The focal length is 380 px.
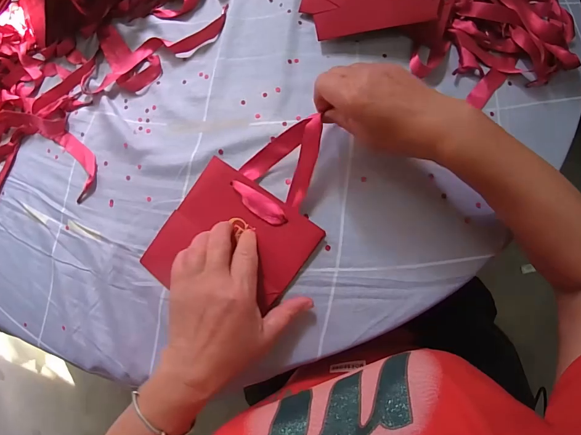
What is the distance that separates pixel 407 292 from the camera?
0.344 metres

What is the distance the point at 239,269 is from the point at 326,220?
10.2 centimetres

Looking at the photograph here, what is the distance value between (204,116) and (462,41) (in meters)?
0.321

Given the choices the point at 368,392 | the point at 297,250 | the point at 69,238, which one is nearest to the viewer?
the point at 368,392

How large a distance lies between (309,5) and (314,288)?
1.051 ft

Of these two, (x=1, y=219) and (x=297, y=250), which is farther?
(x=1, y=219)

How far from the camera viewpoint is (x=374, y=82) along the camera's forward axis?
282 mm

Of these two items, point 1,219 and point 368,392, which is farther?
point 1,219

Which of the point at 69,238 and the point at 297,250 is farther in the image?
the point at 69,238

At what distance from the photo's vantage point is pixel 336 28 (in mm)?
386

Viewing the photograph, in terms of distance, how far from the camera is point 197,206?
0.377 metres

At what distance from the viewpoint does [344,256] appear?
35.9cm

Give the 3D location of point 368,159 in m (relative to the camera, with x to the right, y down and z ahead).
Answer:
(0.079, -0.056, 0.371)

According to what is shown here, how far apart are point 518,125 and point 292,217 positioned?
0.883 ft

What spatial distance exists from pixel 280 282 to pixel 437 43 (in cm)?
32.2

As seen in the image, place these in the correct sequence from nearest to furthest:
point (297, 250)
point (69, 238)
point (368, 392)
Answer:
1. point (368, 392)
2. point (297, 250)
3. point (69, 238)

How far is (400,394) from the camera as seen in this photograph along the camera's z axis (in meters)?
0.254

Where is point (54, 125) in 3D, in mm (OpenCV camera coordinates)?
(-314, -123, 428)

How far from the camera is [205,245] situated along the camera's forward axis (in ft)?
1.057

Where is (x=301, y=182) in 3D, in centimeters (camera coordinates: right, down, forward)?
(1.1, -3.3, 35.9)

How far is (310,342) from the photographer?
0.347 metres

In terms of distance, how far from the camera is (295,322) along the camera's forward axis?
0.333 meters

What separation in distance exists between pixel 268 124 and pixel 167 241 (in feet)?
0.535
